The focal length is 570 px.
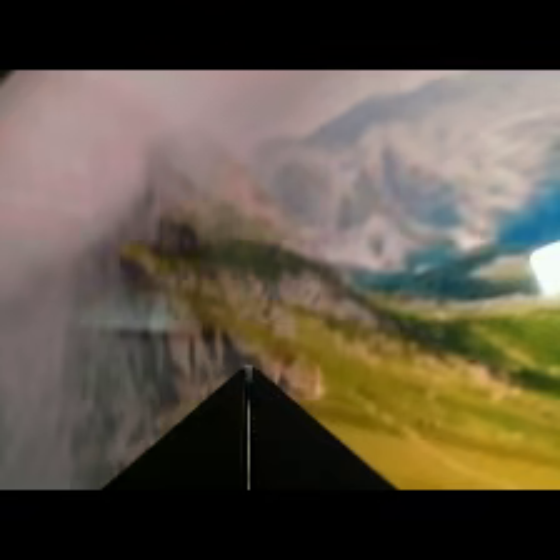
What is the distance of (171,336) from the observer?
63.3 cm

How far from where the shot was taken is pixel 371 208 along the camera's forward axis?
508 mm

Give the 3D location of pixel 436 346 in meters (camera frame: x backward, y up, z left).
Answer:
(-0.460, -0.028, -0.155)

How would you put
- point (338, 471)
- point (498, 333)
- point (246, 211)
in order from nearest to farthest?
point (338, 471), point (498, 333), point (246, 211)

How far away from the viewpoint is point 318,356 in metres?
0.522

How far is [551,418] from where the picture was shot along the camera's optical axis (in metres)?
0.405

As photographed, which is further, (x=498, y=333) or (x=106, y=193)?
(x=106, y=193)

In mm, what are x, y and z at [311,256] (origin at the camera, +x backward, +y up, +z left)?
(-540, 52, -64)

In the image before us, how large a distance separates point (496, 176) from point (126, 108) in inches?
18.56

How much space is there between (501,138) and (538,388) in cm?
19.4

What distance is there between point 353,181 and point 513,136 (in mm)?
135

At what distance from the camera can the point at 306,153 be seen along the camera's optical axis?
0.557 meters

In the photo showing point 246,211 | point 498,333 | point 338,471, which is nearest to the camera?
point 338,471

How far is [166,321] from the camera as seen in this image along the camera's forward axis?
640mm

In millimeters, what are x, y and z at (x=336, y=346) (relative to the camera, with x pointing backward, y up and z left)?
(-513, -32, -83)

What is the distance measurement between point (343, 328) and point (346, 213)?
0.106 meters

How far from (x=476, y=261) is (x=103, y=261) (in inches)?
17.67

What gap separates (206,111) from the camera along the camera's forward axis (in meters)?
0.645

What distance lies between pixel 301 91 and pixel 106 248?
0.307 metres

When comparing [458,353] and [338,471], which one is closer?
[338,471]

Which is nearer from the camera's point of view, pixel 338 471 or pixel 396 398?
pixel 338 471

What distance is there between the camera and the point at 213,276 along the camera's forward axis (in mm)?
608

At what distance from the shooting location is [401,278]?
0.484m
